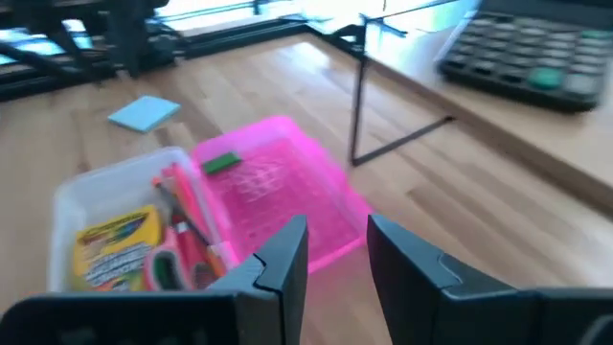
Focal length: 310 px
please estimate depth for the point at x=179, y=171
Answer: 0.362 meters
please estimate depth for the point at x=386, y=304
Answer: 0.087 meters
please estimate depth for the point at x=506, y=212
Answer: 0.347 meters
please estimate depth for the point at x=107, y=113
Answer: 0.501 meters
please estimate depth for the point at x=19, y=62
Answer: 0.519 meters
